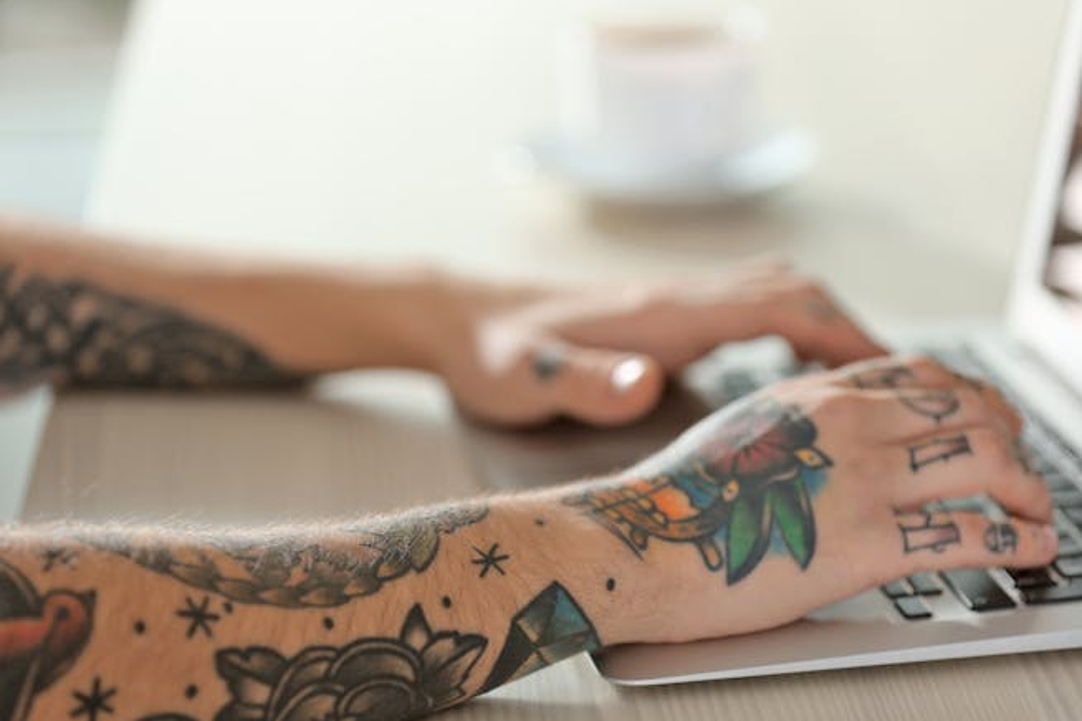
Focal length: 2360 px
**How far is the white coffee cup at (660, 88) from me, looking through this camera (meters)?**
1.159 meters.

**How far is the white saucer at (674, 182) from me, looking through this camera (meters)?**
1.164 meters.

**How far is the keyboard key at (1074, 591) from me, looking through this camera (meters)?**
0.779 meters.

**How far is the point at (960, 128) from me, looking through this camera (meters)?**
1.275 meters.

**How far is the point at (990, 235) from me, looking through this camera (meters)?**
1.140 meters.

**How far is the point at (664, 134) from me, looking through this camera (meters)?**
1.170 meters.

